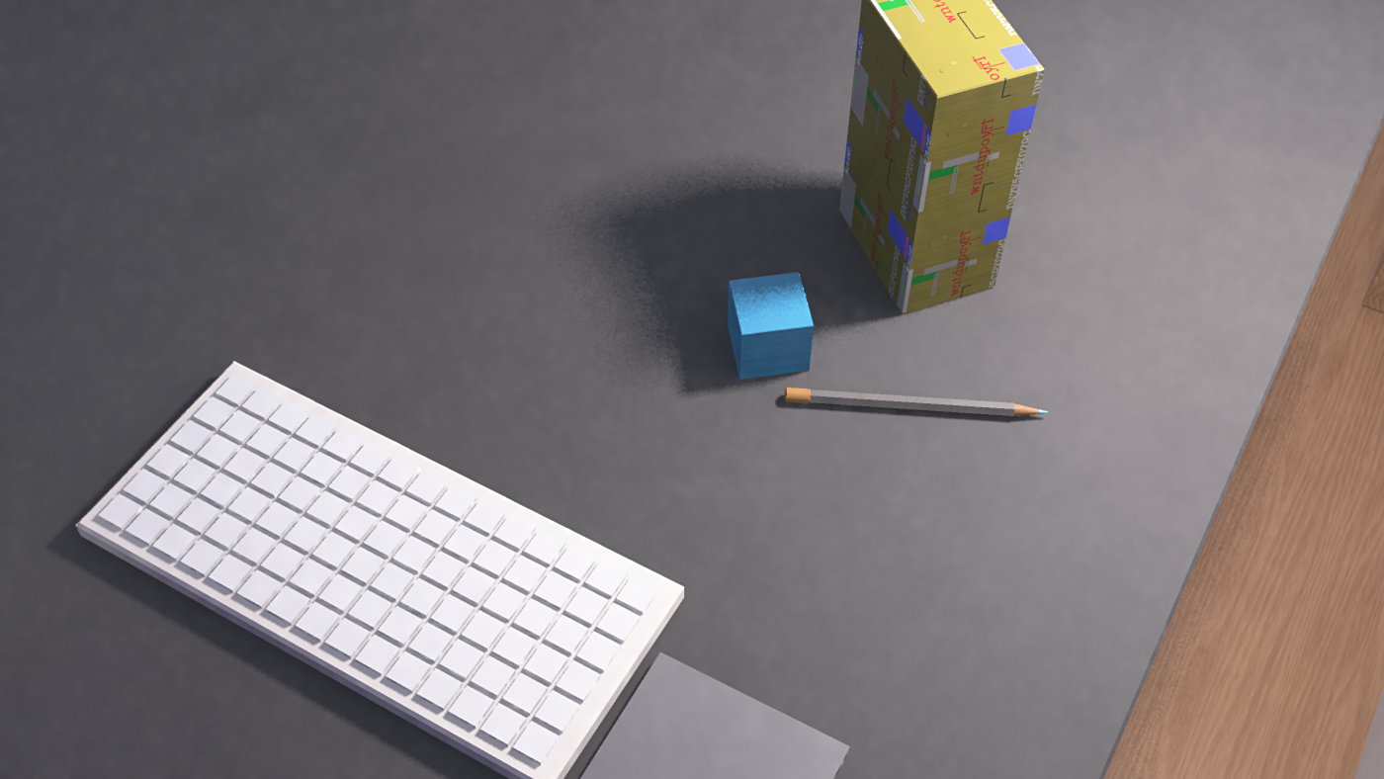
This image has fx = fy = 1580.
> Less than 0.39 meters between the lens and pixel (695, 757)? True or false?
false
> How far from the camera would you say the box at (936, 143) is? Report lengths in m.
0.841 meters
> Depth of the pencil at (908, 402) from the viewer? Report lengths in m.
0.901 meters
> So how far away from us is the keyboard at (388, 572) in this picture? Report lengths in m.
0.822 meters
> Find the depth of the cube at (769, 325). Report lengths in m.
0.892 meters
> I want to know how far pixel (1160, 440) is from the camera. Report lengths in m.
0.895 meters
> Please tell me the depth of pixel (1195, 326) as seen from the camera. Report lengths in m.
0.946 meters
